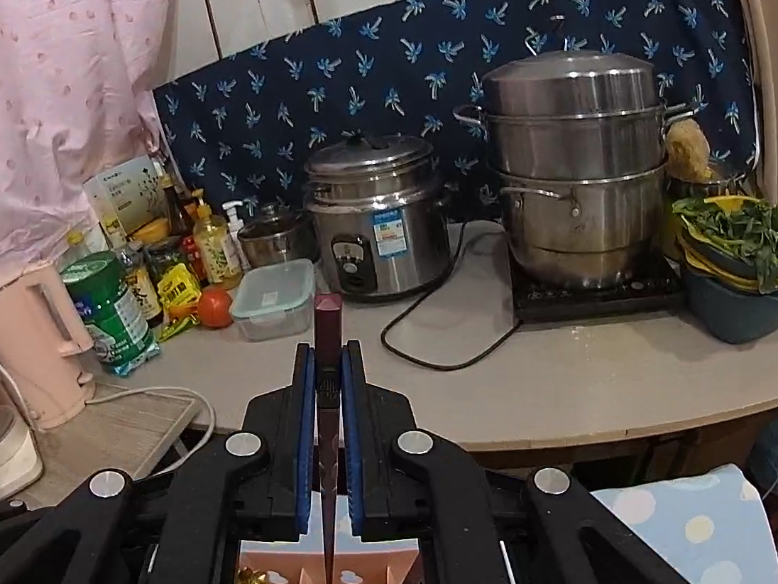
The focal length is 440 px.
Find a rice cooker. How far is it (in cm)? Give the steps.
Position in the image: (375, 193)
Edge pixels: (314, 222), (443, 210)
Span in the image = √((443 - 314)² + (222 - 210)²) = 130 px
True span ≈ 22.7 cm
Distance = focal length × true span / span in the image = 440 × 22.7 / 130 = 76.8 cm
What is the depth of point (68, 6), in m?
0.76
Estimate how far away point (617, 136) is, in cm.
45.6
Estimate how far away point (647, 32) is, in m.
0.66
